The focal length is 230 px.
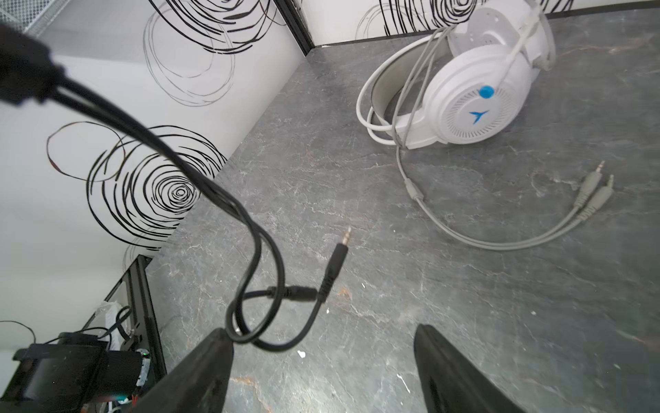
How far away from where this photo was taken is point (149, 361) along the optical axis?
38.2 centimetres

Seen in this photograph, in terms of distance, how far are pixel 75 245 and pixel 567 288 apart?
0.83 metres

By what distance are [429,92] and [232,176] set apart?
0.45m

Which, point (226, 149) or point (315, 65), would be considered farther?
point (226, 149)

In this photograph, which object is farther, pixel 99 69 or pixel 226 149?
pixel 226 149

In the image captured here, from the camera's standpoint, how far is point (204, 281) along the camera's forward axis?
16.77 inches

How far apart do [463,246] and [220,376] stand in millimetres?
238

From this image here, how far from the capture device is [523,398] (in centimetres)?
17.1

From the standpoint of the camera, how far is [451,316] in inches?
8.48

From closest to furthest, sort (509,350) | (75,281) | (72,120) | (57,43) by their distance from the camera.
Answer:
1. (509,350)
2. (57,43)
3. (72,120)
4. (75,281)

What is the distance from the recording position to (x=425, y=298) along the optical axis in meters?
0.23

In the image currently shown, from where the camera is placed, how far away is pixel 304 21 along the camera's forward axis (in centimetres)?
66.0

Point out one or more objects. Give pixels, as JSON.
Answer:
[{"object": "white headphones", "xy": [474, 100]}]

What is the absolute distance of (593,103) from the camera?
0.24 m

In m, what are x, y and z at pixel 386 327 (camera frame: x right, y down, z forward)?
(0.066, 0.119, 0.239)

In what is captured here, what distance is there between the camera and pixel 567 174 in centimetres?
22.0

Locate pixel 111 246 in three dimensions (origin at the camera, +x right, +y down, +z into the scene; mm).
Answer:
(-520, 96, 568)

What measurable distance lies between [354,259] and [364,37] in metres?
0.53
